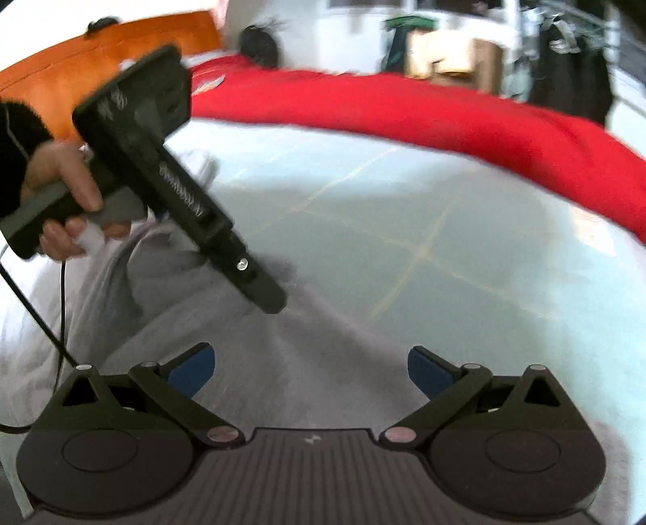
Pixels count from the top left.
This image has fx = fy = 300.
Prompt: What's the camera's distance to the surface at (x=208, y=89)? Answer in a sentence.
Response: The camera is separated from the surface at (x=208, y=89) by 99.9cm.

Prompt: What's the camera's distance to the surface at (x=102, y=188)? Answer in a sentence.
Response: The camera is separated from the surface at (x=102, y=188) by 18.2cm.

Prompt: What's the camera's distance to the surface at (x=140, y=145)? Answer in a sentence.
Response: The camera is separated from the surface at (x=140, y=145) by 15.9cm.

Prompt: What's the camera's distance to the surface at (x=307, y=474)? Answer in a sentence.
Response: The camera is separated from the surface at (x=307, y=474) by 5.1cm.

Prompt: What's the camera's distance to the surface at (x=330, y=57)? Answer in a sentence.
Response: The camera is separated from the surface at (x=330, y=57) by 218.8cm.

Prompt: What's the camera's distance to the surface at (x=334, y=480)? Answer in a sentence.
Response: The camera is separated from the surface at (x=334, y=480) by 4.9cm.

